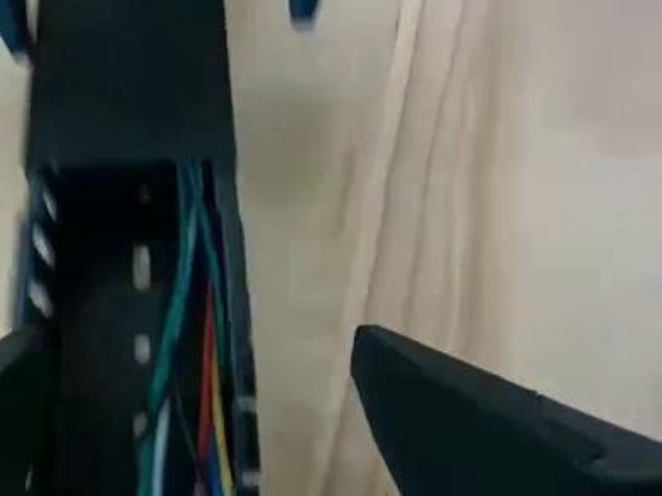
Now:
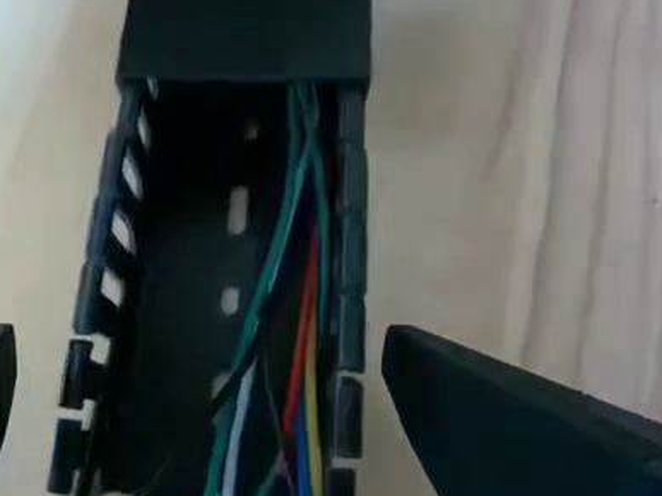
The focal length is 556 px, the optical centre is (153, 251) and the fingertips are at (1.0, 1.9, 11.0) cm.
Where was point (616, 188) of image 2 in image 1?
[425, 270]
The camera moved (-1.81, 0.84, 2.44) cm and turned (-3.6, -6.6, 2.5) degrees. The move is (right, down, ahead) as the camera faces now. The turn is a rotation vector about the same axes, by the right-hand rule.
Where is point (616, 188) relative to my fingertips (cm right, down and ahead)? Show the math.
Match in image 1: (425, 270)
Lens distortion: small
Corrected for the turn = (425, 270) rotated by (3.6, 6.6, -2.5) degrees = (510, 221)
Parallax in x = 510 − 616 = -106 px
Pixels from centre = 510 − 153 = 357 px
Depth = (focal length × move right − pixels from centre × move ahead) ÷ parallax = (556 × (-1.81) − 357 × 2.44) ÷ (-106) = (-1006.36 − 871.08) ÷ (-106) = -1877.44 ÷ (-106) = 17.7 cm
Right of the camera ≈ 15.0 cm
Down from the camera ≈ -2.0 cm
Offset = (right, down, depth) − fingertips = (15.0, -2.0, 17.7) − (1.0, 1.9, 11.0) = (14.0, -3.9, 6.7) cm
Would closing now pinch that exact spot? no
